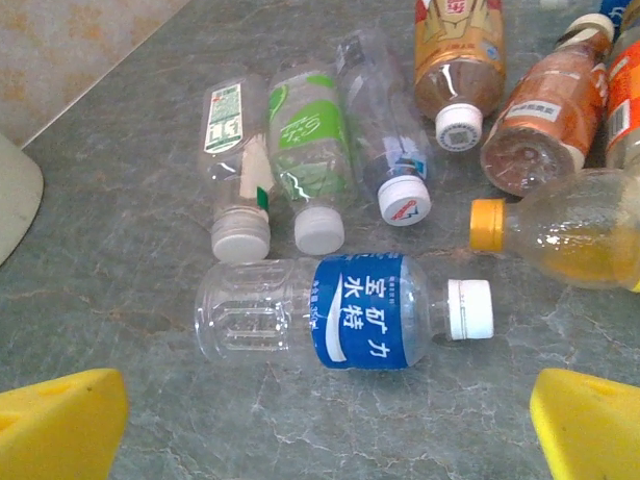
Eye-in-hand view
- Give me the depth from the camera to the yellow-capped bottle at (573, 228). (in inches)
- 7.8 inches
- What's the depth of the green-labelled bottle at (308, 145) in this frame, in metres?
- 0.276 metres
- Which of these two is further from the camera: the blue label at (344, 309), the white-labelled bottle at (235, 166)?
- the white-labelled bottle
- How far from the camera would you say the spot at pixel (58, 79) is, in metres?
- 0.597 metres
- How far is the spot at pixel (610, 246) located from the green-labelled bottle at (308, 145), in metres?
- 0.183 metres
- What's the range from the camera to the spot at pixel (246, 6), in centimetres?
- 54.0 centimetres
